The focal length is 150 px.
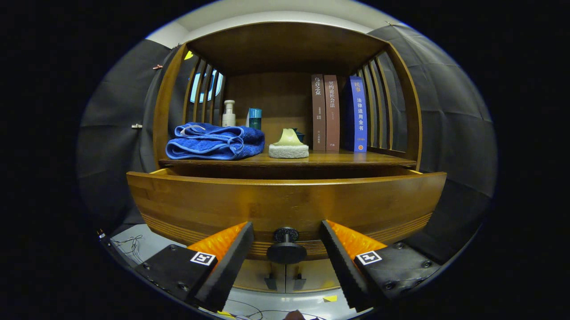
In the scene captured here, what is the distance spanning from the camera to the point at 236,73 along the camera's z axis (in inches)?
18.28

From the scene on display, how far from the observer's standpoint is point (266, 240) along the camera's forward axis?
5.53 inches

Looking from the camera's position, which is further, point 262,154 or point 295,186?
point 262,154

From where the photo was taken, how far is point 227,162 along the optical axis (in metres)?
0.21

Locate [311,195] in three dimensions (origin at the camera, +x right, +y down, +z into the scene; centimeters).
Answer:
(2.1, 3.2, 13.5)

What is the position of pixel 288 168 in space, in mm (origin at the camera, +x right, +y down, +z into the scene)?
(0, 4, 218)

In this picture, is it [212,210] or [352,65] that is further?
[352,65]

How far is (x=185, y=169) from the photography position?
8.89 inches

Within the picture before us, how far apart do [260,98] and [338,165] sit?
1.523ft

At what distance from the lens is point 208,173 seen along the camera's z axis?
0.742 ft

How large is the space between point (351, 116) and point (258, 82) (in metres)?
0.40

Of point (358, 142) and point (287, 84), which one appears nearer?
point (358, 142)

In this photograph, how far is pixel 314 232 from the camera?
0.14m

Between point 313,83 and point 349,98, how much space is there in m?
0.12

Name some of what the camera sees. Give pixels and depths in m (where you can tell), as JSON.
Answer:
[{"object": "folded blue towel", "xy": [214, 141], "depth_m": 0.220}, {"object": "teal container", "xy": [254, 118], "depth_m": 0.400}, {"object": "white pump bottle", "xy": [229, 114], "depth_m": 0.401}, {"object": "countertop", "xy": [356, 158]}, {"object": "blue book", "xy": [357, 114], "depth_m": 0.348}, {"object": "wooden drawer", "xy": [285, 202], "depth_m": 0.135}]

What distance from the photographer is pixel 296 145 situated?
252 mm

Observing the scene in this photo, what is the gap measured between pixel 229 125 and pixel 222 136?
20.2 cm

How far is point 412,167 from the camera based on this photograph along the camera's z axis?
0.22 m
